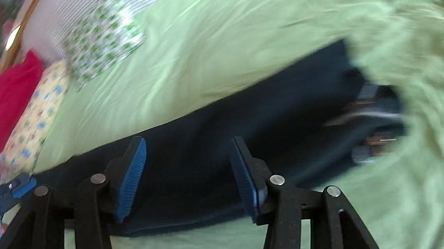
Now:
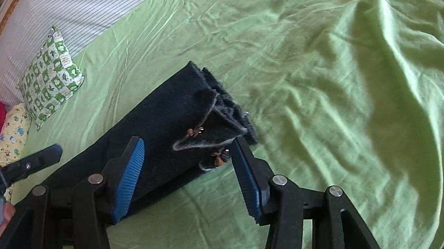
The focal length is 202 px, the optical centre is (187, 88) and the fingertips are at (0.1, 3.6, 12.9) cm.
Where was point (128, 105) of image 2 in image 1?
[217, 74]
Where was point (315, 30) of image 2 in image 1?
[433, 35]
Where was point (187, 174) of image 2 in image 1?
[336, 167]
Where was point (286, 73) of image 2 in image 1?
[418, 71]
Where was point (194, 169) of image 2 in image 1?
[344, 161]
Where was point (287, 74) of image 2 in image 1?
[420, 71]
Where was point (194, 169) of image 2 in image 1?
[345, 161]
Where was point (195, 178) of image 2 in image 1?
[345, 174]
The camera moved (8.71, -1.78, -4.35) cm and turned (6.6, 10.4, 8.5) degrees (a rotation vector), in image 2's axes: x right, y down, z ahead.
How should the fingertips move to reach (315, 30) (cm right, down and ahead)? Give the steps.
Match in image 1: (433, 35)
Lens distortion: too large to triangulate
Depth ≈ 15.5 cm
Right of the camera ≈ 12.0 cm
Down from the camera ≈ -5.4 cm
Offset = (right, down, depth) - fingertips = (12.0, -5.4, 15.5) - (0.1, 3.6, 12.9) = (11.9, -9.0, 2.6) cm
Between the fingers? no
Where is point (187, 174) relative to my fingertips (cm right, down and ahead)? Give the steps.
Match in image 1: (336, 167)
Lens distortion: too large to triangulate
Depth ≈ 14.6 cm
Right of the camera ≈ 0.0 cm
Down from the camera ≈ 6.7 cm
Offset = (right, down, depth) - fingertips = (0.0, 6.7, 14.6) - (0.1, 3.6, 12.9) = (-0.1, 3.1, 1.7) cm
Between the fingers? no
